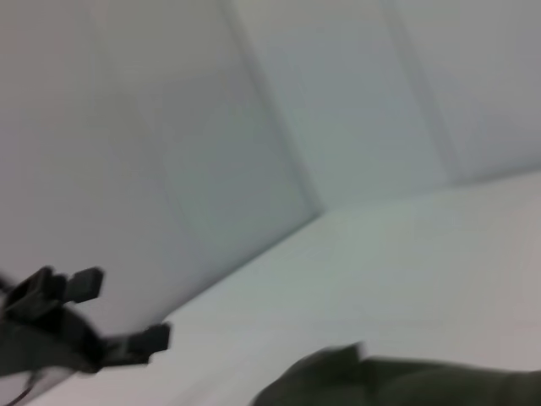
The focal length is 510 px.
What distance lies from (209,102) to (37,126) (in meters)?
0.410

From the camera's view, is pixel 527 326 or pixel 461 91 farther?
pixel 461 91

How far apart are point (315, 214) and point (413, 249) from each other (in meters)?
0.567

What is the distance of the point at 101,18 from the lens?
41.24 inches

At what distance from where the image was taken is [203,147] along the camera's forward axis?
1171 millimetres

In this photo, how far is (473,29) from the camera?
97.1 cm

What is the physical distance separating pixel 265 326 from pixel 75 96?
22.54 inches

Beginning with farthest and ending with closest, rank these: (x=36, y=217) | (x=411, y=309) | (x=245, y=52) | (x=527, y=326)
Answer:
1. (x=245, y=52)
2. (x=36, y=217)
3. (x=411, y=309)
4. (x=527, y=326)

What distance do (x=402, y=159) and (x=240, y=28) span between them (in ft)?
1.700

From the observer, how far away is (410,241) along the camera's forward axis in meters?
0.878

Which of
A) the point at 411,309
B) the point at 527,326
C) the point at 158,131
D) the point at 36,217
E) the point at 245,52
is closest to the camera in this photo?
the point at 527,326

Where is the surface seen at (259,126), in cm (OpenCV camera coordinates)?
(-4.0, -19.9, 131.6)

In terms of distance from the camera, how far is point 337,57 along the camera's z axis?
115.8 cm

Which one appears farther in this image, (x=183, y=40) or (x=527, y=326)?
(x=183, y=40)

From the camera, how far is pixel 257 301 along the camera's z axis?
89.3cm

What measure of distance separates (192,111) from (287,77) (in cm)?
25.6

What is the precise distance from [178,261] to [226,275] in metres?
0.132

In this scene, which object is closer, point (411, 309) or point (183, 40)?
point (411, 309)

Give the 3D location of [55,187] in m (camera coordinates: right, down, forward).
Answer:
(-0.392, -0.029, 0.918)

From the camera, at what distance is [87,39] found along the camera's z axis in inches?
40.01

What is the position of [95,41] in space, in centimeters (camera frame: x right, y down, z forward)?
(-35.9, -32.3, 102.7)

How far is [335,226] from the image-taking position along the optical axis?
48.46 inches

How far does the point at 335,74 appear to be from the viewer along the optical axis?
3.864 feet
